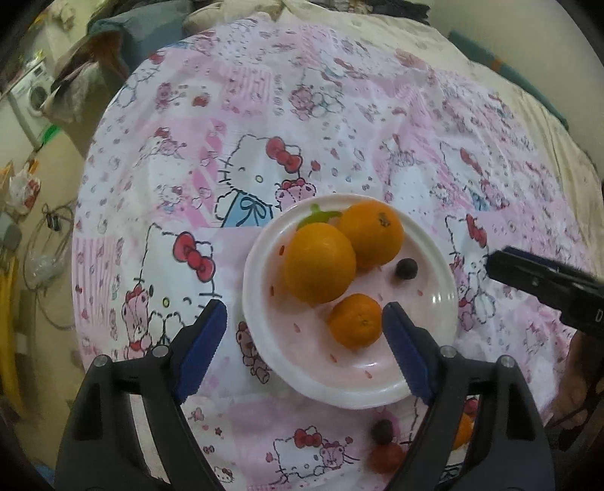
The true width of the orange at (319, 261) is 5.4 centimetres.
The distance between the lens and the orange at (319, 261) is 15.9 centimetres.
